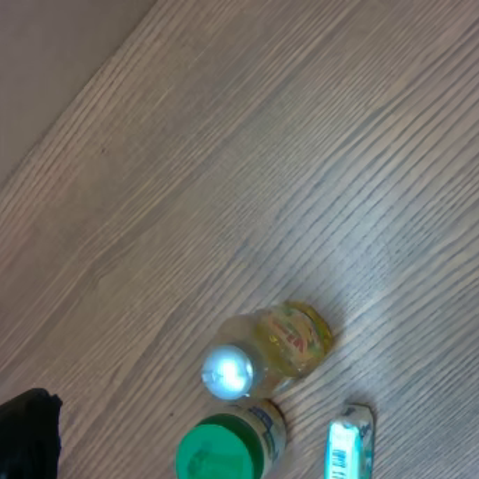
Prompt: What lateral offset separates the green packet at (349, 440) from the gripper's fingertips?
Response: Probably 0.039 meters to the right.

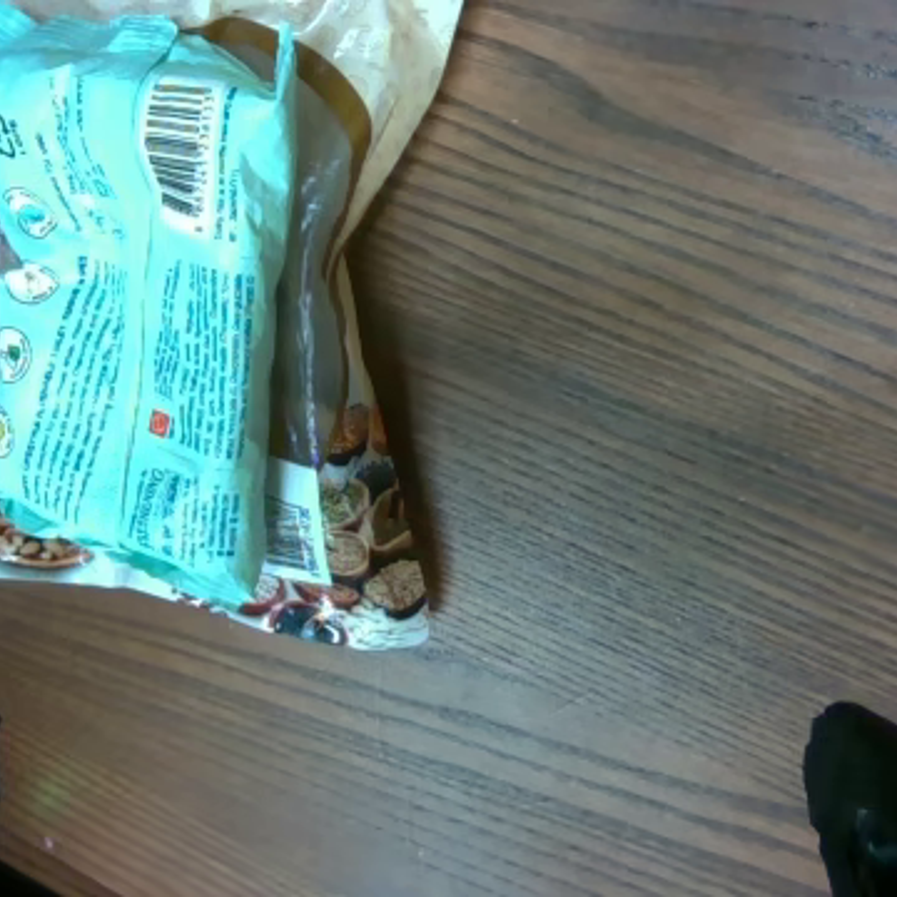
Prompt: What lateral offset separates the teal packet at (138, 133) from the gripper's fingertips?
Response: Probably 0.055 meters to the left.

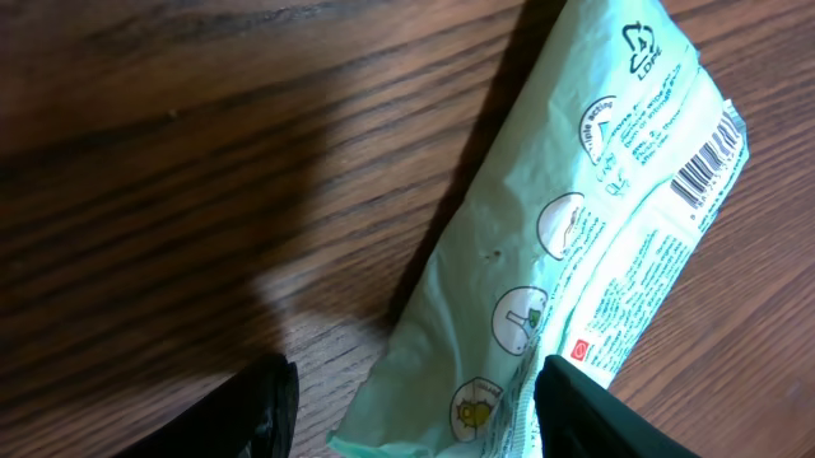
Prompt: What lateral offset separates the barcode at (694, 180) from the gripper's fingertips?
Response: Probably 0.074 meters to the right.

